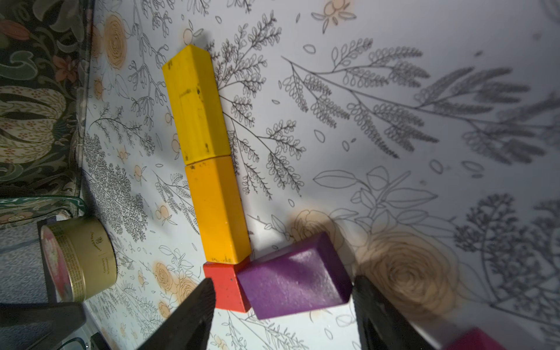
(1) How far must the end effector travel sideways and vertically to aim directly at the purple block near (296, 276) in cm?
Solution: Correction is 0.6 cm right and 0.4 cm up.
